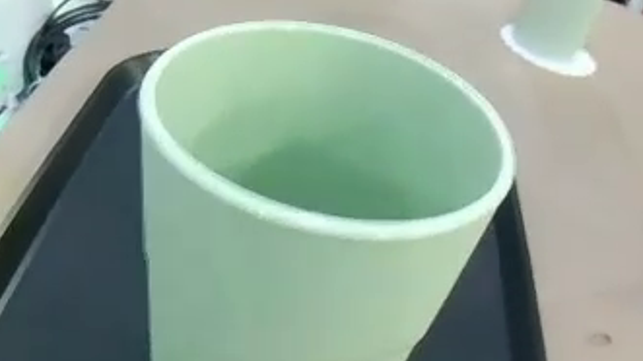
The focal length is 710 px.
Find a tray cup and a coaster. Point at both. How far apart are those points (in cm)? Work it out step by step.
Tray cup: at (329, 171), depth ≈ 21.3 cm
Coaster: at (579, 65), depth ≈ 59.7 cm
Difference in the image plane ≈ 31.6 cm
Depth difference = 59.7 − 21.3 = 38.4 cm
Total distance = √(difference in the image plane² + depth difference²) = √(31.6² + 38.4²) = 49.7 cm
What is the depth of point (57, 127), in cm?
41.4
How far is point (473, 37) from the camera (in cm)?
60.3
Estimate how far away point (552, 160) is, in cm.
46.5
